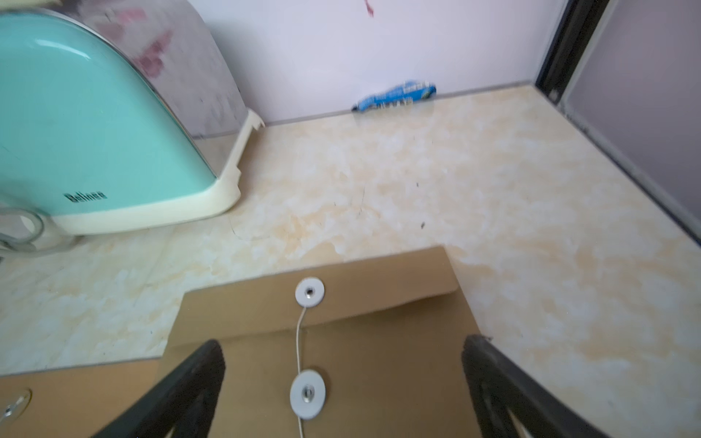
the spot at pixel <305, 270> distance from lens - 9 in.
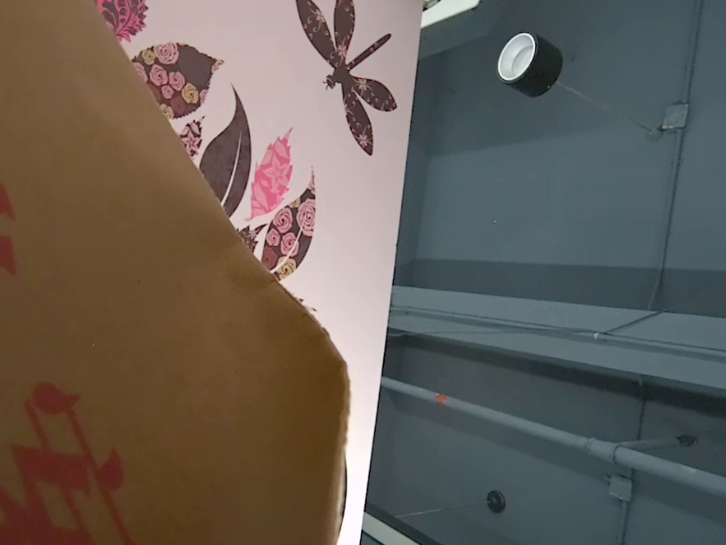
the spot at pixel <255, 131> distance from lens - 27 in.
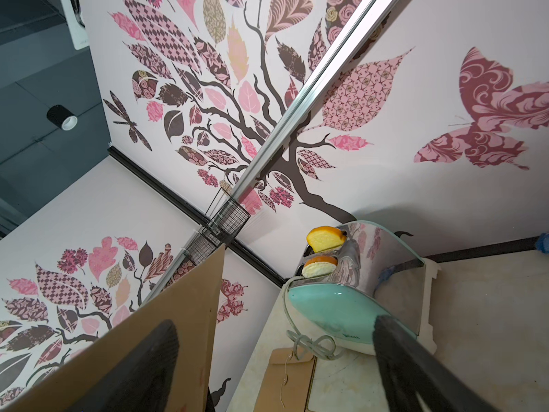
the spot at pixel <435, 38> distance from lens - 11 in.
